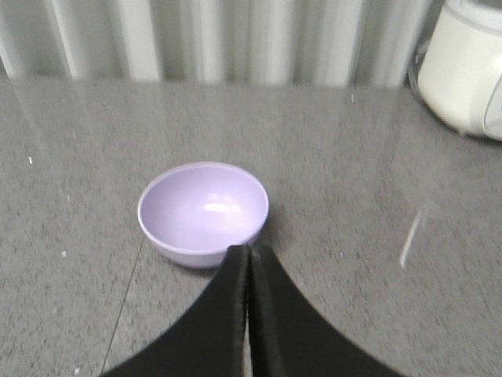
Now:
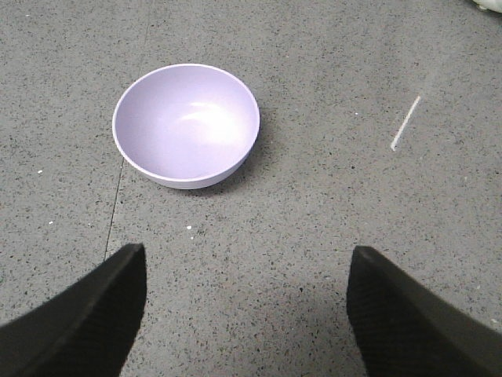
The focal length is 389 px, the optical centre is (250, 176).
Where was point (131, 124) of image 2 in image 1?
[154, 209]
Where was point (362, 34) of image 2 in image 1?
[358, 151]
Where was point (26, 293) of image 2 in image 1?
[32, 366]
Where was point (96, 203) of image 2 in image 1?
[112, 282]
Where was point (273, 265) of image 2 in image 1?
hidden
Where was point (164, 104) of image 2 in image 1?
[184, 195]
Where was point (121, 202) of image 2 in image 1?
[136, 281]
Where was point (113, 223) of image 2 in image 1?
[126, 300]
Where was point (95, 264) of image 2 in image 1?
[104, 338]
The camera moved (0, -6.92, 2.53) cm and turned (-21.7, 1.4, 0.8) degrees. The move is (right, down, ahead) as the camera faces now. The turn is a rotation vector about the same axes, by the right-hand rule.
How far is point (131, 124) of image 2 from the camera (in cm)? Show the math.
Match in image 1: (154, 209)
Lens distortion: small
Corrected for the turn = (154, 209) rotated by (21.7, -1.4, -0.8) degrees = (139, 59)
Disparity in y = 59 - 124 = -65 px
Pixels from centre = 59 - 176 = -117 px
Depth = (focal length × move down - pixels from centre × move ahead) / disparity = (389 × (-6.92) - (-117) × 2.53) / (-65) = (-2691.88 - (-296.01)) / (-65) = -2395.87 / (-65) = 36.9 cm
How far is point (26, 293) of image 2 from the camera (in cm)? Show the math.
Match in image 1: (32, 366)
Lens distortion: small
Corrected for the turn = (32, 366) rotated by (21.7, -1.4, -0.8) degrees = (44, 209)
Disparity in y = 209 - 293 = -84 px
Pixels from centre = 209 - 176 = 33 px
Depth = (focal length × move down - pixels from centre × move ahead) / disparity = (389 × (-6.92) - 33 × 2.53) / (-84) = (-2691.88 - 83.49) / (-84) = -2775.37 / (-84) = 33.0 cm
